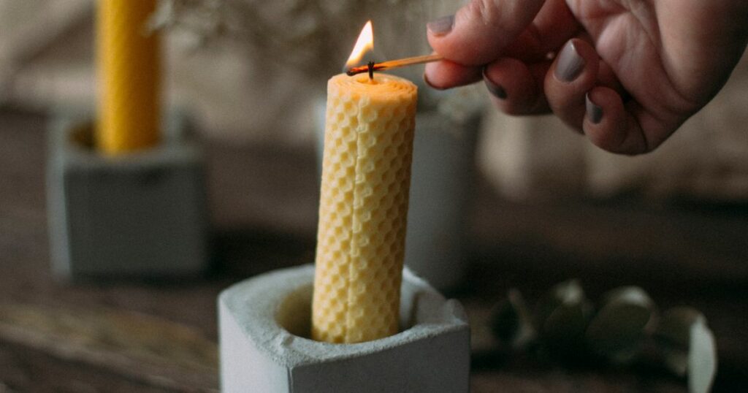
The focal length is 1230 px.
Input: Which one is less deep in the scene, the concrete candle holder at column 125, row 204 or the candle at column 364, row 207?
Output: candle
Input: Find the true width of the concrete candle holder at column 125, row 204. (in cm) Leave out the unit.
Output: 7.2
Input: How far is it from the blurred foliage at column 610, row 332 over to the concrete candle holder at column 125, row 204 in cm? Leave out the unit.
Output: 21.1
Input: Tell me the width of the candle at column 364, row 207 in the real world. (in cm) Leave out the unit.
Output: 2.6
